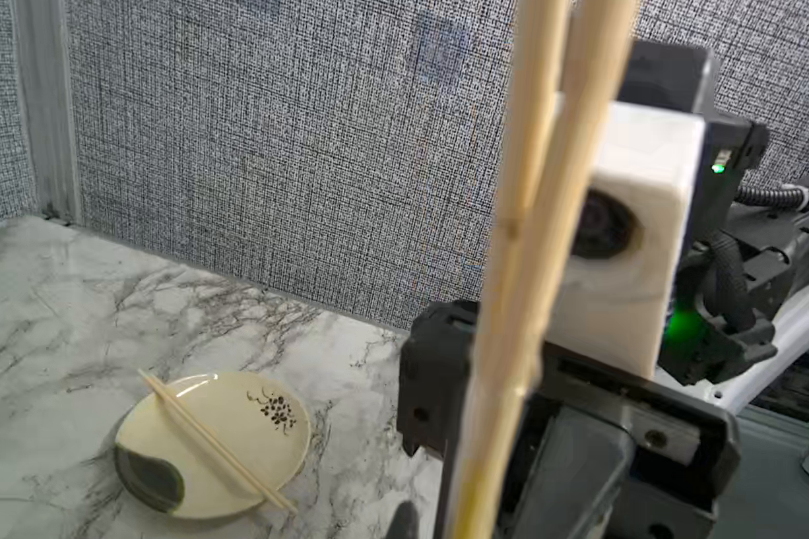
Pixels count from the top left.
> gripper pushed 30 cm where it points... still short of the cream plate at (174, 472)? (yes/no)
No
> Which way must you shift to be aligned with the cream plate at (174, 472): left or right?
left
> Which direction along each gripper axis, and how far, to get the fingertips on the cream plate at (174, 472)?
Left 19.7 cm; down 19.1 cm; forward 17.4 cm
